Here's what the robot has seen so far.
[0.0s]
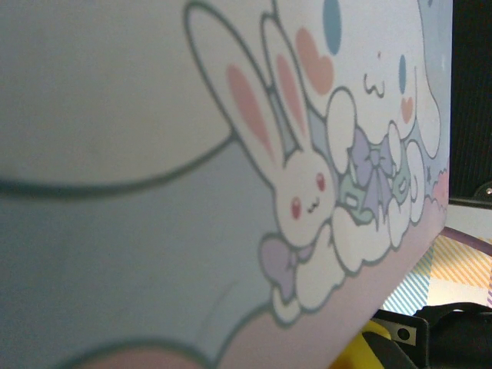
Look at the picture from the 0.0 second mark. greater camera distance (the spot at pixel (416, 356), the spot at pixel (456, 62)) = spot at pixel (456, 62)
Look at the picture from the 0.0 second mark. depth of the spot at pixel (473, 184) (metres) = 0.360
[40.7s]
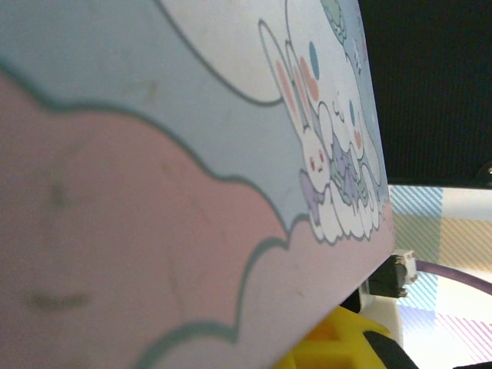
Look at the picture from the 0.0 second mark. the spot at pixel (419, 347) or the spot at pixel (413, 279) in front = spot at pixel (419, 347)
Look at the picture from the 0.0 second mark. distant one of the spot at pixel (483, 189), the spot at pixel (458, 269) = spot at pixel (458, 269)
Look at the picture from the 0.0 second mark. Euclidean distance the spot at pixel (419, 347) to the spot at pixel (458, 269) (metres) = 0.494
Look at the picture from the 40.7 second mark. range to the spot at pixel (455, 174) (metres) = 0.363
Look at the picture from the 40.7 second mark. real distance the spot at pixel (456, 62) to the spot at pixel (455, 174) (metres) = 0.132
